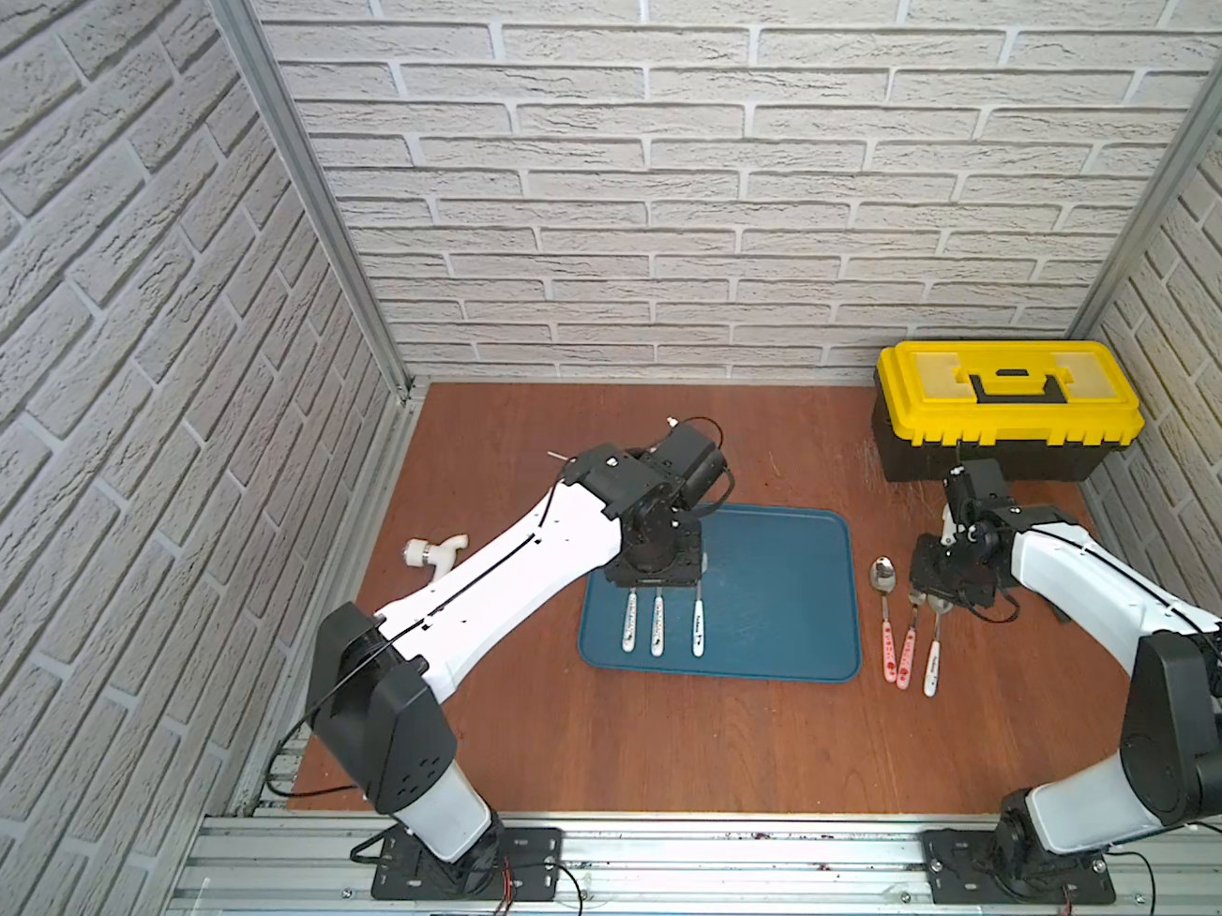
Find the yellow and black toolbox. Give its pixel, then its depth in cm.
(943, 412), 97.7 cm
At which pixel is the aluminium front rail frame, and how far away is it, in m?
(625, 895), 0.745 m
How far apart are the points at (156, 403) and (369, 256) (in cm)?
45.2
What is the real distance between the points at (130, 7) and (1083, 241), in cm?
121.3
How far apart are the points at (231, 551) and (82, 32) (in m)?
0.534
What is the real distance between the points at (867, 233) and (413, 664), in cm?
88.4
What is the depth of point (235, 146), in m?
0.815
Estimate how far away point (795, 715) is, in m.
0.864
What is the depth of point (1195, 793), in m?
0.443
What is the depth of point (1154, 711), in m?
0.461
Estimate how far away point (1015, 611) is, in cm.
72.8
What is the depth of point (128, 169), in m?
0.655
